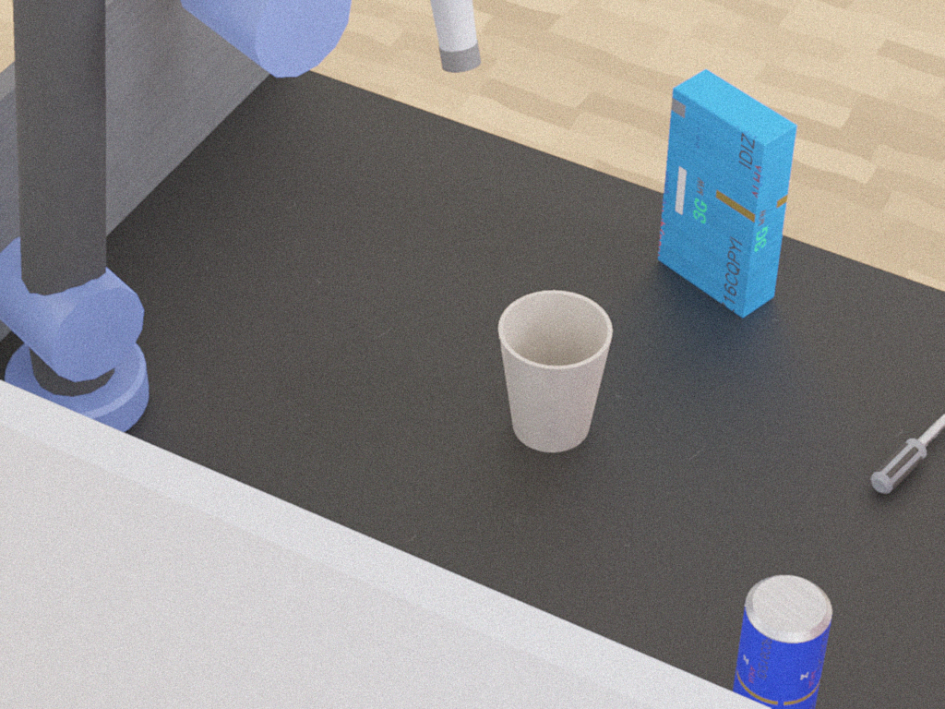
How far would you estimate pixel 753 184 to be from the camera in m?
1.680

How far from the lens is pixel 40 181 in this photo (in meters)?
1.529

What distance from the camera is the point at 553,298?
1.648 metres

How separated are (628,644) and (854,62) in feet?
6.513

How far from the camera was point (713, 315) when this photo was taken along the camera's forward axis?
1.773 m

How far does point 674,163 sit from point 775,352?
0.539ft

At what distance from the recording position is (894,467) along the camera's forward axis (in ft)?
5.357

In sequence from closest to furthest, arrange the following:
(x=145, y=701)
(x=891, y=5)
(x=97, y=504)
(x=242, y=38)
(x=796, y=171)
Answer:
(x=97, y=504)
(x=145, y=701)
(x=242, y=38)
(x=796, y=171)
(x=891, y=5)

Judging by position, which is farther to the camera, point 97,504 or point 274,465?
point 274,465

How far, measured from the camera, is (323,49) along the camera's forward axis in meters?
1.480

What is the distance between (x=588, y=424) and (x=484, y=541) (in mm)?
127

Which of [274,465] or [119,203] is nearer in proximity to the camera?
[274,465]

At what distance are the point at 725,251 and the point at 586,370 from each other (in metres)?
0.205

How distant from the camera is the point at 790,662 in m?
1.391

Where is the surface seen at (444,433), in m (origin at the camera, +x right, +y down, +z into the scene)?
(-0.021, 0.058, 1.680)

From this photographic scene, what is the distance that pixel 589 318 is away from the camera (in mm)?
1646

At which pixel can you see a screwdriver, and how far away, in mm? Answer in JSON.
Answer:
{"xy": [904, 459], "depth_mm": 1639}

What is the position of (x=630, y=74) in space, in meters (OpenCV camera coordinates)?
(0.233, -0.412, 3.340)
